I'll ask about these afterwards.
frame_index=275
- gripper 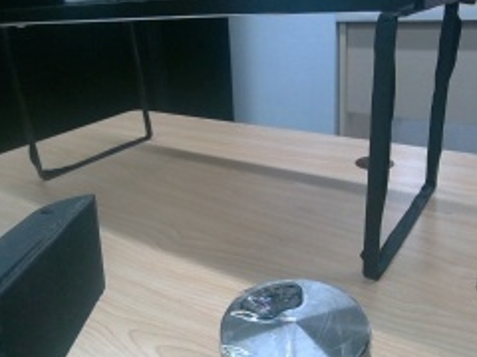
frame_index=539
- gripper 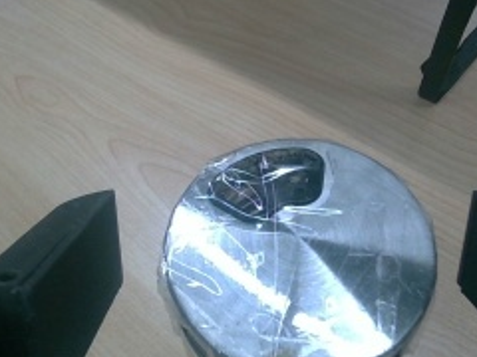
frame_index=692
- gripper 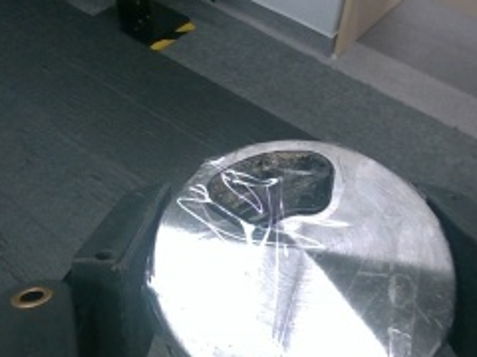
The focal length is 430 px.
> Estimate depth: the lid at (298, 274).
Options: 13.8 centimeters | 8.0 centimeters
8.0 centimeters
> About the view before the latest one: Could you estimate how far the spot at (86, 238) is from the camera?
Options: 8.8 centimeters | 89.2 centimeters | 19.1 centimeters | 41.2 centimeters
8.8 centimeters
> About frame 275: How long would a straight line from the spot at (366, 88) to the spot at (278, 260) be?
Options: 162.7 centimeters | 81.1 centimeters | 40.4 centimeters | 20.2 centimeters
162.7 centimeters
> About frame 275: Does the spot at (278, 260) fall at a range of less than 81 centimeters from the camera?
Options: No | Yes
Yes
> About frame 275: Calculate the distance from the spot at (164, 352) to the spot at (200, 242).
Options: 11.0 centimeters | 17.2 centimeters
17.2 centimeters
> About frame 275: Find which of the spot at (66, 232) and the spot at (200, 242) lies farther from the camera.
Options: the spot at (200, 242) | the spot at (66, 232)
the spot at (200, 242)
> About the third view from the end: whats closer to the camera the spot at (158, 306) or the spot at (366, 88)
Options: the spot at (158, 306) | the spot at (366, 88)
the spot at (158, 306)
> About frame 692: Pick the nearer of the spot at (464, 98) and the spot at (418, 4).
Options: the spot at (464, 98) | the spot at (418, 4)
the spot at (464, 98)
